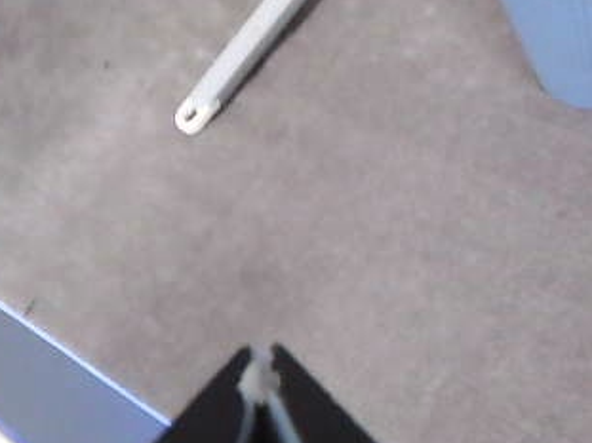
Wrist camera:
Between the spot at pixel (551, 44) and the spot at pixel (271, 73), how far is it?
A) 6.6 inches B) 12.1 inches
A)
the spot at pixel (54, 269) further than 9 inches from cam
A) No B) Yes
B)
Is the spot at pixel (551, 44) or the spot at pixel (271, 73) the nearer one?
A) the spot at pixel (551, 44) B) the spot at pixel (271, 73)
A)
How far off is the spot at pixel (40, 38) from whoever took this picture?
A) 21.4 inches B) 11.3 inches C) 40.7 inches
A)
